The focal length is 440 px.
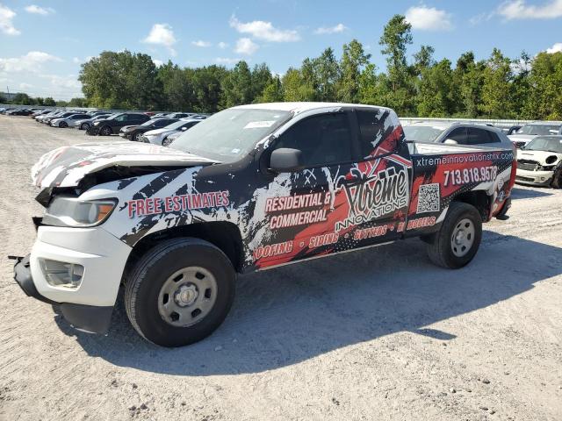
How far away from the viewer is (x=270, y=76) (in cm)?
7850

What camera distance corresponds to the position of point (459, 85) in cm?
4294

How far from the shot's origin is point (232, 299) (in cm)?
366

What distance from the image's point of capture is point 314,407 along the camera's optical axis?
2.84 metres

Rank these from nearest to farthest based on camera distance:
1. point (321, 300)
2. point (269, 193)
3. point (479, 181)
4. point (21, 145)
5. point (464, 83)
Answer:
point (269, 193) → point (321, 300) → point (479, 181) → point (21, 145) → point (464, 83)

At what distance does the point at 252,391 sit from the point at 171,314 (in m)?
0.90

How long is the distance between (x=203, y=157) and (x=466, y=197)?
3.59 meters

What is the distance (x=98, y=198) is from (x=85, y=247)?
348mm

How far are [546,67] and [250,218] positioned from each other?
4320 centimetres

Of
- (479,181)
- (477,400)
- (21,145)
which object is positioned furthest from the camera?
(21,145)

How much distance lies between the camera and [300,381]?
3115mm

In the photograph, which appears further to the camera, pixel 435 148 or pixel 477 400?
pixel 435 148

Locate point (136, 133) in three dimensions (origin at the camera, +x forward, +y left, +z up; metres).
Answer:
(24.94, 8.14, 4.33)

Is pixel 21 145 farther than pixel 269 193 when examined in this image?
Yes

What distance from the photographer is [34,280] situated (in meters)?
3.20

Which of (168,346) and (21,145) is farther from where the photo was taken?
(21,145)

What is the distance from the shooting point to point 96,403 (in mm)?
2809

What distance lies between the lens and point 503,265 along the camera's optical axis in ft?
18.9

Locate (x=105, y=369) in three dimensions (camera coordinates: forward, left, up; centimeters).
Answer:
(317, 125, -114)

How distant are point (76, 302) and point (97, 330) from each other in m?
0.25

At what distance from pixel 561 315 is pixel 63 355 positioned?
4.50 m

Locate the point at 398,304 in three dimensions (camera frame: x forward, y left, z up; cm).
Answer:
(443, -117, -95)

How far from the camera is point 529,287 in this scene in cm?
507
